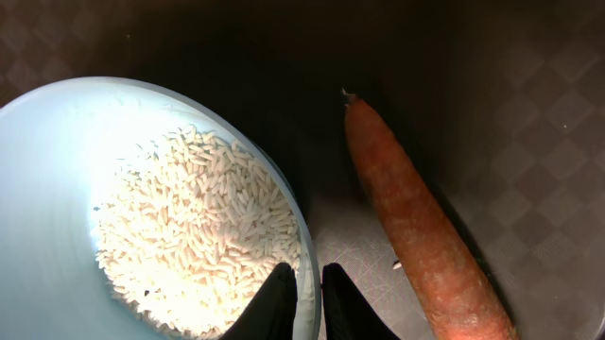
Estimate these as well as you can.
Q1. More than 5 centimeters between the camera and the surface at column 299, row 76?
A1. Yes.

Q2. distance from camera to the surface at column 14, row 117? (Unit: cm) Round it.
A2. 9

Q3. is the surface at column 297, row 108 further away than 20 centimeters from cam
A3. No.

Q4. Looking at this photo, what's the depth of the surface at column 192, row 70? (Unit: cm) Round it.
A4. 12

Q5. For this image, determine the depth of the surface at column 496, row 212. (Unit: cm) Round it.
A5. 12

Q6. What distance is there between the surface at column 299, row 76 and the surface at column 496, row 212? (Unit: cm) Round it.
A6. 9

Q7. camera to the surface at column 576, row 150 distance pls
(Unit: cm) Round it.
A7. 11

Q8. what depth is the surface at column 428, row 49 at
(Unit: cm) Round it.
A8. 11

